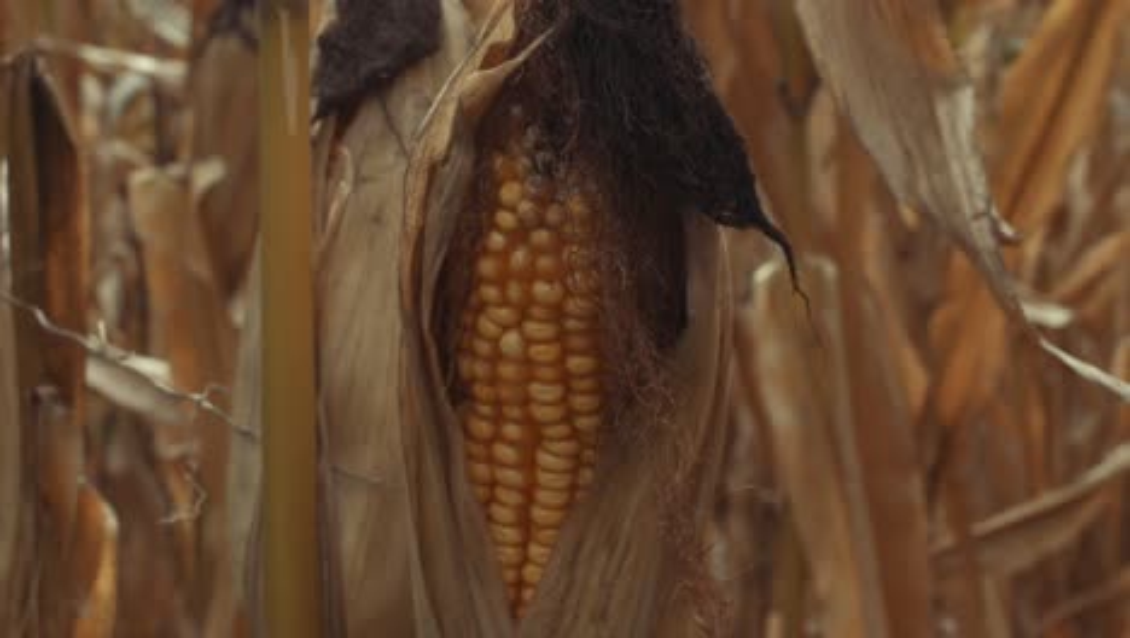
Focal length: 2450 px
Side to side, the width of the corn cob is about 1.7 inches.
